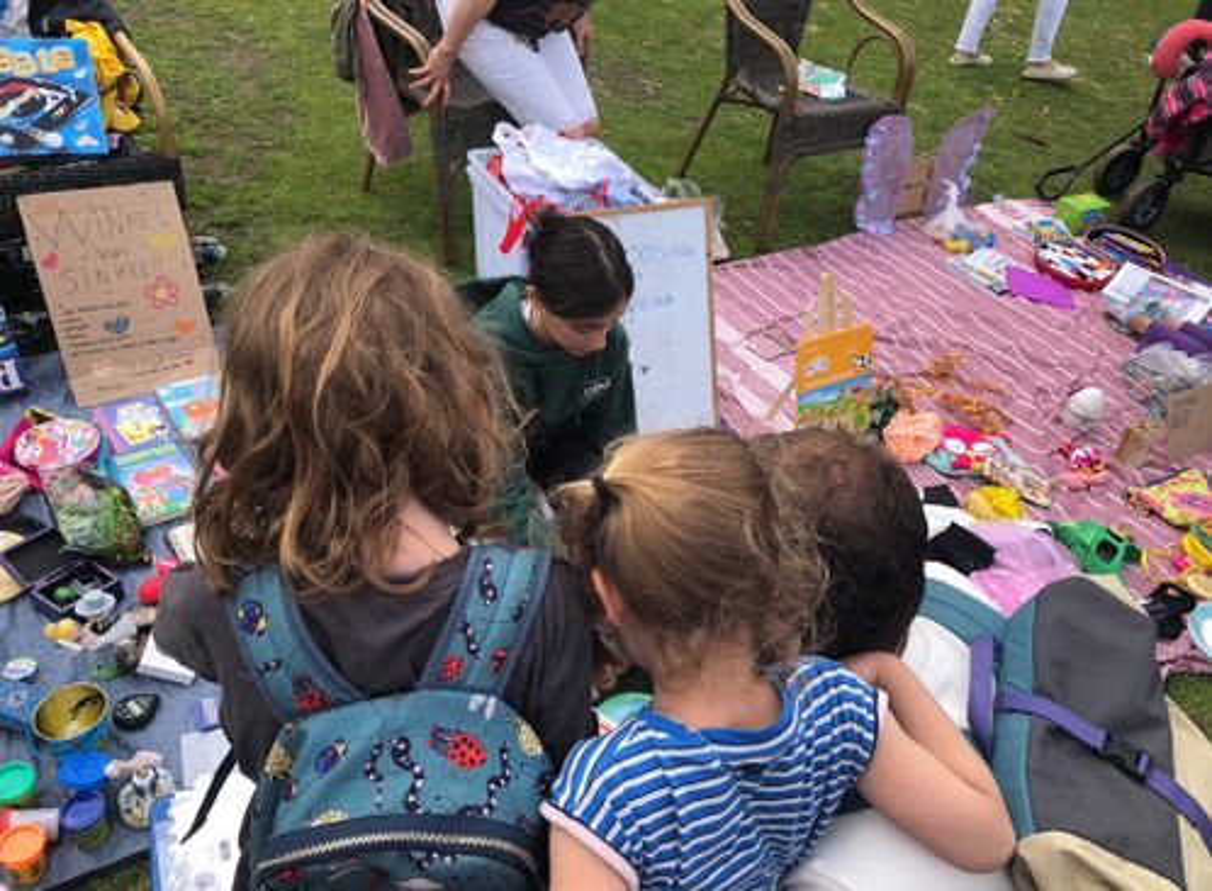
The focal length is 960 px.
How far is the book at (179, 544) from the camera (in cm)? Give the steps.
Edge pixels: (183, 523), (183, 562)
True size ≈ 11.0 cm
Apparent size = 562 − 523 = 39 px
Depth = focal length × true size / apparent size = 960 × 11.0 / 39 = 270.8 cm
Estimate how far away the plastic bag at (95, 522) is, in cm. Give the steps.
Edge pixels: (45, 475), (145, 559)
True size ≈ 34.8 cm
Apparent size = √((145 − 45)² + (559 − 475)²) = 131 px
Depth = focal length × true size / apparent size = 960 × 34.8 / 131 = 255.0 cm
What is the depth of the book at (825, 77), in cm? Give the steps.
Edge pixels: (798, 73), (847, 90)
True size ≈ 26.4 cm
Apparent size = √((847 − 798)² + (90 − 73)²) = 52 px
Depth = focal length × true size / apparent size = 960 × 26.4 / 52 = 487.4 cm
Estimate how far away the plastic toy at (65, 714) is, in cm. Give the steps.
Edge pixels: (30, 719), (111, 719)
True size ≈ 17.9 cm
Apparent size = 111 − 30 = 81 px
Depth = focal length × true size / apparent size = 960 × 17.9 / 81 = 212.1 cm
